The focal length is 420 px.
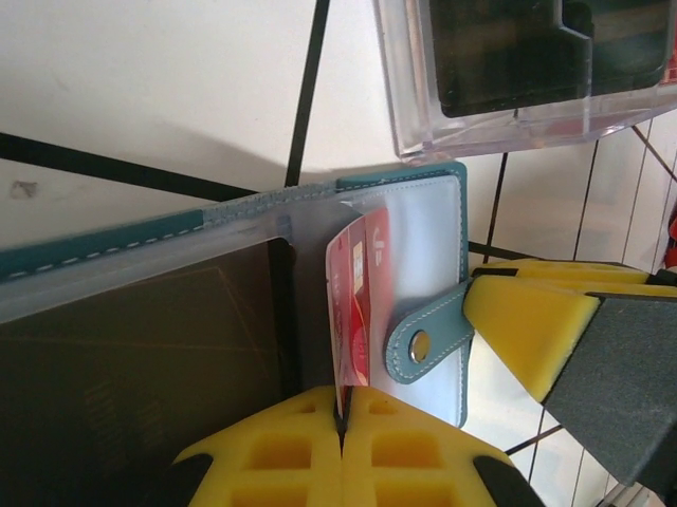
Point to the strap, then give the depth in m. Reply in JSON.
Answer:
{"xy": [421, 343], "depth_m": 0.126}

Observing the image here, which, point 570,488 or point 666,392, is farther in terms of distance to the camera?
point 570,488

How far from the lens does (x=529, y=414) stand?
0.745 feet

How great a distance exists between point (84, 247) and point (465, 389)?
0.136 m

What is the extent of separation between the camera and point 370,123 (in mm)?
115

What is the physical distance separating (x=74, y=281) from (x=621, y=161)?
1.009ft

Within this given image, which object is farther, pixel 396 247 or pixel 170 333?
pixel 396 247

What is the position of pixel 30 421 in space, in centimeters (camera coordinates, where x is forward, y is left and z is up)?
(6.9, 5.1, -2.8)

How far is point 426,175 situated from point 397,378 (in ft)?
0.201

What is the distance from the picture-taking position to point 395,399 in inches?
3.26

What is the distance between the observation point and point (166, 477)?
5.8cm

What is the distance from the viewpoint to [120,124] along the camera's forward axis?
0.075 meters

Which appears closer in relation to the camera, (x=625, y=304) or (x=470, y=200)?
(x=625, y=304)

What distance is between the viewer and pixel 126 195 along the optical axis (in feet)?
0.253

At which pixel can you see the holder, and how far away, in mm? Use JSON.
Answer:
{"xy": [423, 238], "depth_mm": 127}

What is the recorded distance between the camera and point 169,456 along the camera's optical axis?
8.6 centimetres

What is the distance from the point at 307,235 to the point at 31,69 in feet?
0.193

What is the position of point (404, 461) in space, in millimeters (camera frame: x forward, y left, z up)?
(71, -12, -35)

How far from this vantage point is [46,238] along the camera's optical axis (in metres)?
0.070

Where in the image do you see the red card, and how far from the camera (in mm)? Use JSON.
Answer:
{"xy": [355, 301], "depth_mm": 98}
